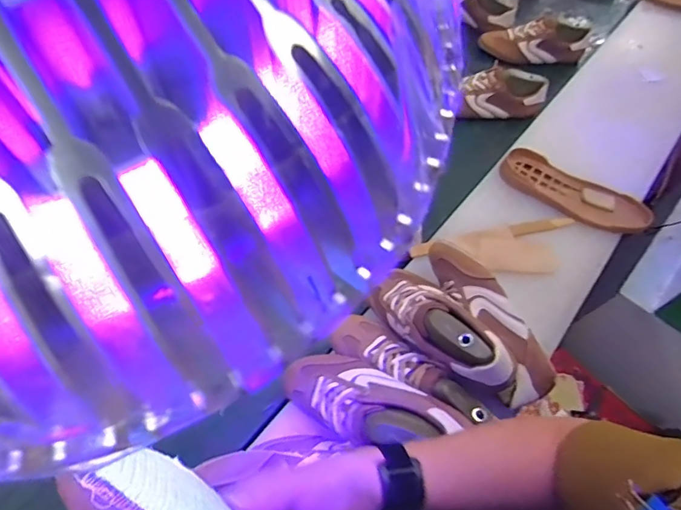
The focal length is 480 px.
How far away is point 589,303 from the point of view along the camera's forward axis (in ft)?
3.09

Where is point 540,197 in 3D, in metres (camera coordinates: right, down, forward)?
(0.359, -0.103, 0.870)

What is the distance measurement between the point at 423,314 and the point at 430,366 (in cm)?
7.0

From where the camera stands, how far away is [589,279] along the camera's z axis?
770mm

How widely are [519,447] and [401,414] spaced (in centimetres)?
13.4

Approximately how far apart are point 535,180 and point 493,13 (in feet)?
1.95

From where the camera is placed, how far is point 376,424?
0.51 m

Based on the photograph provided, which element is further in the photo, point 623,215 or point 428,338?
point 623,215

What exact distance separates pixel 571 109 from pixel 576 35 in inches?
6.73

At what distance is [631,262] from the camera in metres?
0.92

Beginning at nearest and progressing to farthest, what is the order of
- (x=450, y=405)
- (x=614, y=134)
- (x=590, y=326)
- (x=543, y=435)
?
(x=543, y=435), (x=450, y=405), (x=590, y=326), (x=614, y=134)

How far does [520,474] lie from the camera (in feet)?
1.34

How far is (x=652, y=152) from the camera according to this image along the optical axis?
1113 mm

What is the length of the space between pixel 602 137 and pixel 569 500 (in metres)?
1.04

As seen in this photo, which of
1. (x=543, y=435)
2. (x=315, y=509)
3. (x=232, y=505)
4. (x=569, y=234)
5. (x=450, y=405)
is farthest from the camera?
(x=569, y=234)

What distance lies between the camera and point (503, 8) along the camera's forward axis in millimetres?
1212

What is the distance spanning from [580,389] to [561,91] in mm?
727

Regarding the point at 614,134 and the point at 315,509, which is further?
the point at 614,134

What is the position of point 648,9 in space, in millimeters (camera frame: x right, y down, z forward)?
(825, -657, 1305)

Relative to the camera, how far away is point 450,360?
590 millimetres

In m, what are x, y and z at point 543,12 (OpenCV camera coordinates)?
(0.559, -0.670, 1.333)

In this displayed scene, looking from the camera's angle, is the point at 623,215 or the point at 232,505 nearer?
the point at 232,505

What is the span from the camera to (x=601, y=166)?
1.29 m
